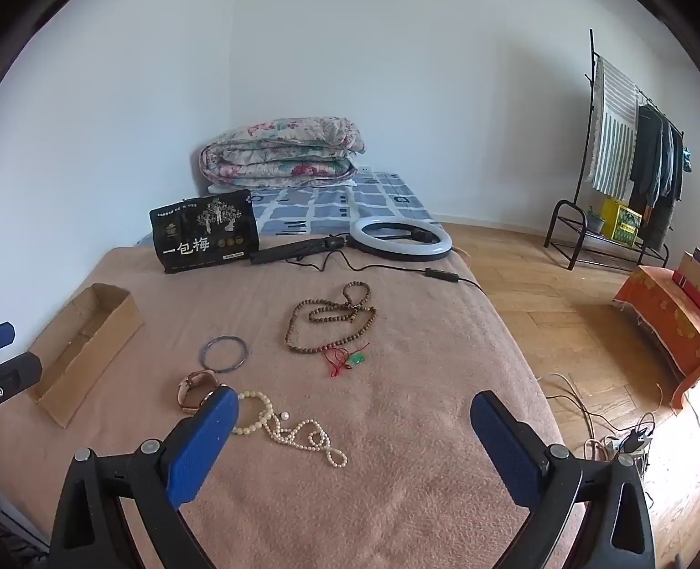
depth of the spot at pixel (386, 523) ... 0.182 meters
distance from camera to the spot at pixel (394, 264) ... 0.579 meters
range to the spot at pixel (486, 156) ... 1.536 meters
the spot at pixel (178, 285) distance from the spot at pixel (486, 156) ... 1.816 meters
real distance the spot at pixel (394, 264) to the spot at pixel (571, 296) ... 1.170 meters
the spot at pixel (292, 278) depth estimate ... 0.524 meters
